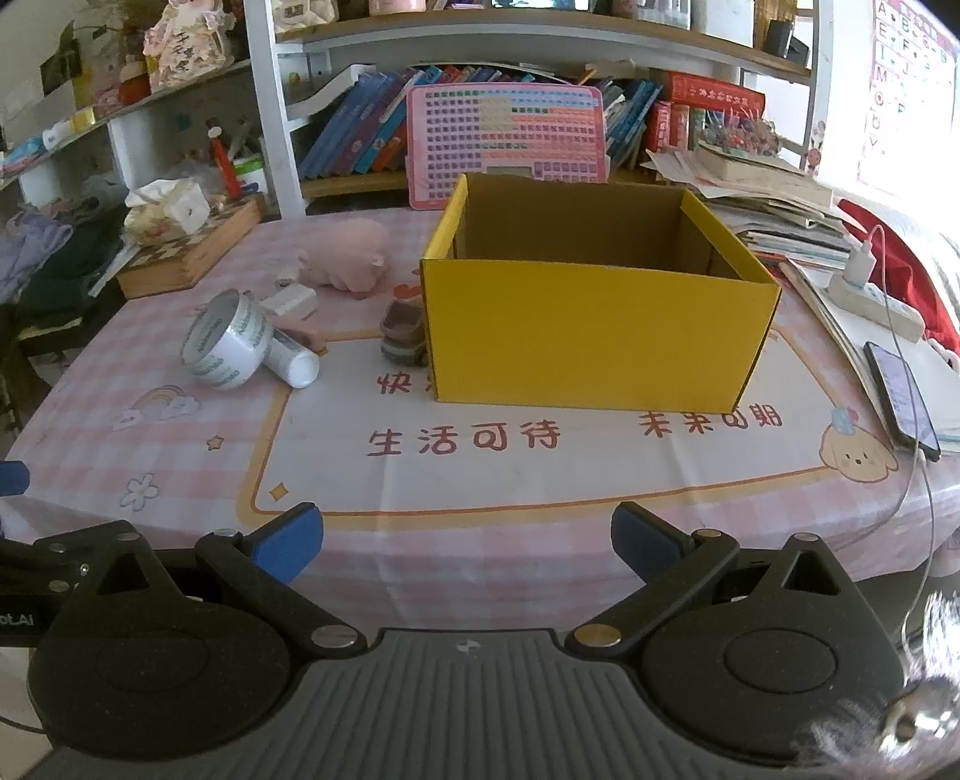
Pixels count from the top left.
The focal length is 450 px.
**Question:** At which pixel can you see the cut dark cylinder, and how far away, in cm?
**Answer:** The camera can't see the cut dark cylinder from here.

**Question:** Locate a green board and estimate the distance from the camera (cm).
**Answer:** This photo doesn't show any green board.

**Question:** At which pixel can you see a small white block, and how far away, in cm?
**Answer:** [290, 299], 42 cm

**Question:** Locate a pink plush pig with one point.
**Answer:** [348, 255]

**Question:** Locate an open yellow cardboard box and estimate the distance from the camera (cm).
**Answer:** [600, 335], 28 cm

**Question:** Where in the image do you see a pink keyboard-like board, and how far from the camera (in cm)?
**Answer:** [504, 143], 62 cm

